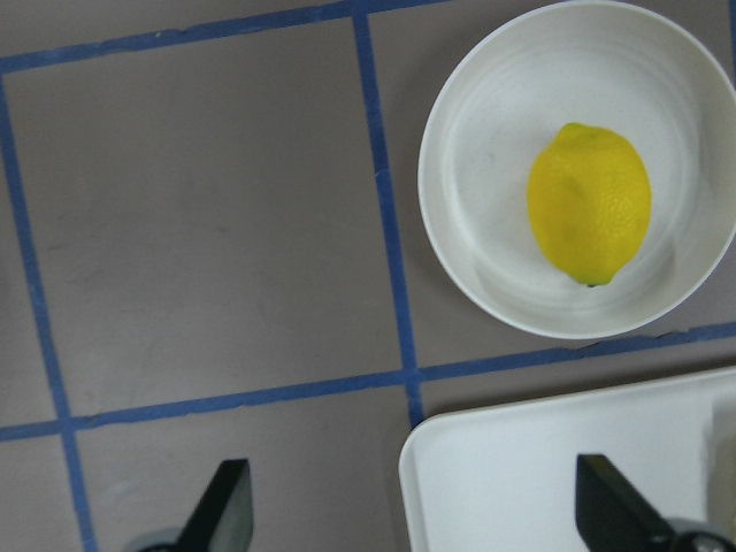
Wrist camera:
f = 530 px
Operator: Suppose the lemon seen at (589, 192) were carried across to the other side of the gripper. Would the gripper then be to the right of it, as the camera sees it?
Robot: yes
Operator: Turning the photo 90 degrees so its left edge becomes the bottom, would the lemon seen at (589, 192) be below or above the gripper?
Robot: above
